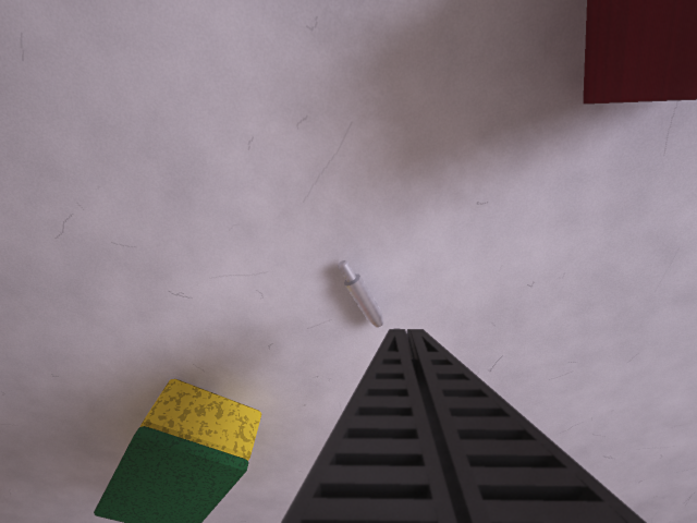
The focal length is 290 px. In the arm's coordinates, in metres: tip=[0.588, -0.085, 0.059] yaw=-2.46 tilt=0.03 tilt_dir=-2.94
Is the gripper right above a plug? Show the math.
Plug: pixel (361, 294)
Going straight down, the gripper lands at: (386, 281)
Offset right in the picture ≈ -0.014 m
Offset up in the picture ≈ -0.003 m
Picture right, in the arm's axes = (cos(yaw), sin(yaw)) = (cos(-2.46), sin(-2.46)) = (-0.777, -0.630)
Picture up, in the arm's axes = (-sin(yaw), cos(yaw)) = (0.630, -0.777)
Move = offset right × picture right + offset up × picture up = -0.014 × (-0.777, -0.630) + (-0.003) × (0.630, -0.777) = (0.009, 0.011) m
Goal = tip + move = (0.588, -0.085) + (0.009, 0.011) = (0.597, -0.074) m
Distance to move = √(0.009² + 0.011²) = 0.014 m
Lined up (within 0.02 m)? 0.014 < 0.02, so yes
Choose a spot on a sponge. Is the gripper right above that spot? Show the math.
Sponge: pixel (181, 458)
Going straight down, the gripper lands at: (386, 281)
Offset right in the picture ≈ -0.112 m
Offset up in the picture ≈ -0.088 m
Picture right, in the arm's axes = (cos(yaw), sin(yaw)) = (cos(-2.46), sin(-2.46)) = (-0.777, -0.630)
Picture up, in the arm's axes = (-sin(yaw), cos(yaw)) = (0.630, -0.777)
Move = offset right × picture right + offset up × picture up = -0.112 × (-0.777, -0.630) + (-0.088) × (0.630, -0.777) = (0.032, 0.139) m
Goal = tip + move = (0.588, -0.085) + (0.032, 0.139) = (0.620, 0.054) m
Distance to move = √(0.032² + 0.139²) = 0.143 m
Lined up (within 0.02 m)? 0.143 ≥ 0.02, so no
